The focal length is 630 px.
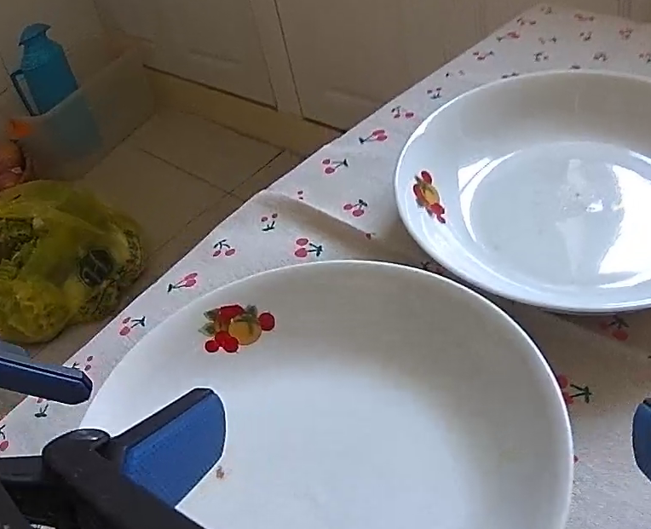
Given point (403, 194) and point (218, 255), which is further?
point (218, 255)

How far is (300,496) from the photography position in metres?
0.224

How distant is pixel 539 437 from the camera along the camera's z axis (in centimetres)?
18.7

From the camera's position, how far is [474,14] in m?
0.814

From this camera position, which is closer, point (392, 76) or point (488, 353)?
point (488, 353)

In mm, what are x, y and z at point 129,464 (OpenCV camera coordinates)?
(-33, 33, 98)

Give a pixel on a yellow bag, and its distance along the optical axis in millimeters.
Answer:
[60, 266], 1104 millimeters

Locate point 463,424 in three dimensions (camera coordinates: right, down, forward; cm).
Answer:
(4.9, 5.8, 22.1)

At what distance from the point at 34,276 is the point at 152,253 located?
9.99 inches

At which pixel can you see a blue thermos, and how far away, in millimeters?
(42, 69), 1427 millimeters

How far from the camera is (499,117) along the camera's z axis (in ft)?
1.112

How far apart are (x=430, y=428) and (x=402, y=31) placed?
82.8cm

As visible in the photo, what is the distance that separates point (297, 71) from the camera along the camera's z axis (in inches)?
47.12

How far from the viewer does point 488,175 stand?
33.2cm

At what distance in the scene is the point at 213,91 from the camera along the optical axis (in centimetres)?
146.4

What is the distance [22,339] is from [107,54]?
35.53 inches

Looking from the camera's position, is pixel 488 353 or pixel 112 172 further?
pixel 112 172

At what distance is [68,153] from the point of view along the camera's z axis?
151.3 centimetres

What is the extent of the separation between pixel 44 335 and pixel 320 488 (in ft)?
3.304
